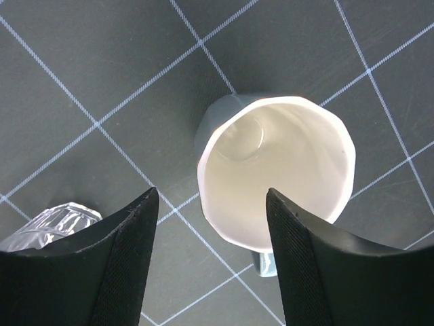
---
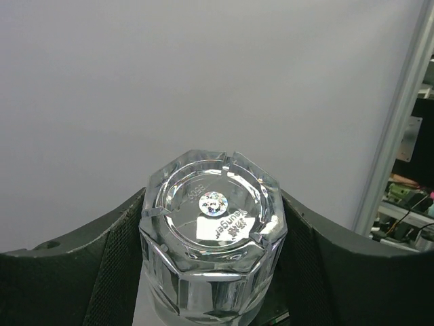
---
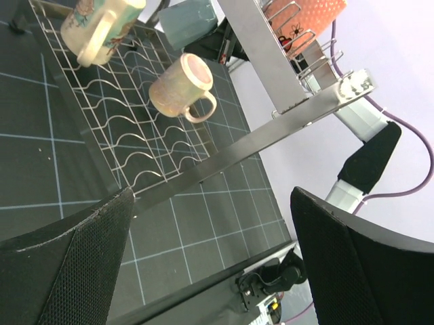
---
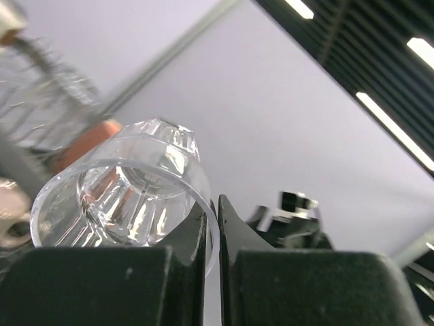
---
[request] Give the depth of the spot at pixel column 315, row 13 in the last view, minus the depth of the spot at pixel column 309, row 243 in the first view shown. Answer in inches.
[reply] 107.5 in
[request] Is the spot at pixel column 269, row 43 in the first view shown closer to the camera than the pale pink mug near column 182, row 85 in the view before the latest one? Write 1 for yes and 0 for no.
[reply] 1
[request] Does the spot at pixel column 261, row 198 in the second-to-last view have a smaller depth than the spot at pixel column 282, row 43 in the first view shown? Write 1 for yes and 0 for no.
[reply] 0
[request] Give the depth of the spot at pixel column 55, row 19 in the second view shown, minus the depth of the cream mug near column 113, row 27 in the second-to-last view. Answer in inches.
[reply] 2.7 in
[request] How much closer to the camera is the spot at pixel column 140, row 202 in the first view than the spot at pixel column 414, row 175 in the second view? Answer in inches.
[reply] 21.7 in
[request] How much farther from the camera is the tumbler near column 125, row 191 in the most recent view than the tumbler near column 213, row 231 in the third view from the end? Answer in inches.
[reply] 2.4 in
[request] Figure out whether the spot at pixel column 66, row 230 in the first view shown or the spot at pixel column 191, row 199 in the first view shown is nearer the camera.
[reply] The spot at pixel column 66, row 230 in the first view shown
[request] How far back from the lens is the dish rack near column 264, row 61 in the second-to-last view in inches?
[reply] 9.6 in
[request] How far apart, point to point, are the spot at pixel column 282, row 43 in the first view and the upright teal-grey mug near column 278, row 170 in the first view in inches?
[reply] 4.2 in
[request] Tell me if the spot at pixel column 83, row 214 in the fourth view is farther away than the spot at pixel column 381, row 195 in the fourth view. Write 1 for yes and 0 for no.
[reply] 0
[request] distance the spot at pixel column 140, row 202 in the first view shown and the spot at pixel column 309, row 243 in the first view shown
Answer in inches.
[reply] 3.0 in
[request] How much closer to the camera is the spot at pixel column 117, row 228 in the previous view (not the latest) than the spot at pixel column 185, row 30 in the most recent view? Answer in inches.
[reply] 33.5 in
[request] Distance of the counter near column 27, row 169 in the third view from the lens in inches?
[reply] 15.0 in
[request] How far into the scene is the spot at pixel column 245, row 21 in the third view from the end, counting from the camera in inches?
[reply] 20.1 in
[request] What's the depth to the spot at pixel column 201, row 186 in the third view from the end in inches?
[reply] 5.1 in
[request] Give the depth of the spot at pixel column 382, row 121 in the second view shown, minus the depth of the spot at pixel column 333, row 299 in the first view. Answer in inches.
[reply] 19.9 in
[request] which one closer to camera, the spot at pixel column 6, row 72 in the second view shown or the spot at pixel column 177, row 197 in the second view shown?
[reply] The spot at pixel column 177, row 197 in the second view shown
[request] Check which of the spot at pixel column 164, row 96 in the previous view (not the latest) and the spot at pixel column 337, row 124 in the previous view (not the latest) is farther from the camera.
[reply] The spot at pixel column 337, row 124 in the previous view (not the latest)
